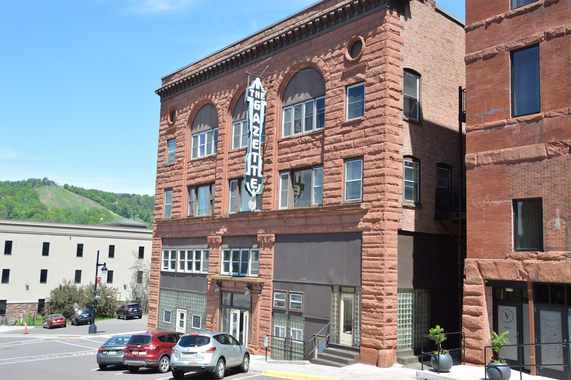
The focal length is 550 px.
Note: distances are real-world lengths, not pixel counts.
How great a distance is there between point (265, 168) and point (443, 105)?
32.0 feet

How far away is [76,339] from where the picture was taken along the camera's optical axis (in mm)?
42062

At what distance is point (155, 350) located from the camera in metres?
23.1

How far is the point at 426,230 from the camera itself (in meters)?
25.2

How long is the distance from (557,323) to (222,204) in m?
19.8

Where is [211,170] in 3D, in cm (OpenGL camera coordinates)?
(-469, 121, -3500)

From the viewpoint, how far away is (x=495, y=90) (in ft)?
70.4

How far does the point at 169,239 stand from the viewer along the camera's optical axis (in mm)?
38469

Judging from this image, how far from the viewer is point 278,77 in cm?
3006

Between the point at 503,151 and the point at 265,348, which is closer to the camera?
the point at 503,151

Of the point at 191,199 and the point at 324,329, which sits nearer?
the point at 324,329

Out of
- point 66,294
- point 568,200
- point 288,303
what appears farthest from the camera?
point 66,294

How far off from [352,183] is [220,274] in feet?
38.0

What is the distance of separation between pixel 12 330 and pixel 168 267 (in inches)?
1046

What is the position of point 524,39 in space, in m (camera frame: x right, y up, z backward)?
(8.92, 5.62, -20.66)

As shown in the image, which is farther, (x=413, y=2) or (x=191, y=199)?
(x=191, y=199)

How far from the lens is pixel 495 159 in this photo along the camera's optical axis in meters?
21.1

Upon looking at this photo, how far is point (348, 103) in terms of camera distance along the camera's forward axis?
26125 millimetres

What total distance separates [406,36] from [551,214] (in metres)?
10.7

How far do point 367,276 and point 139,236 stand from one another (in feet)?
198

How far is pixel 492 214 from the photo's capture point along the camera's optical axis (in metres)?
21.0

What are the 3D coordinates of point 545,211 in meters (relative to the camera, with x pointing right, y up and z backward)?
(9.09, -0.76, -19.33)

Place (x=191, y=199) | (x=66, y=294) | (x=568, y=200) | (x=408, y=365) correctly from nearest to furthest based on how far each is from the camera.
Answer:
1. (x=568, y=200)
2. (x=408, y=365)
3. (x=191, y=199)
4. (x=66, y=294)
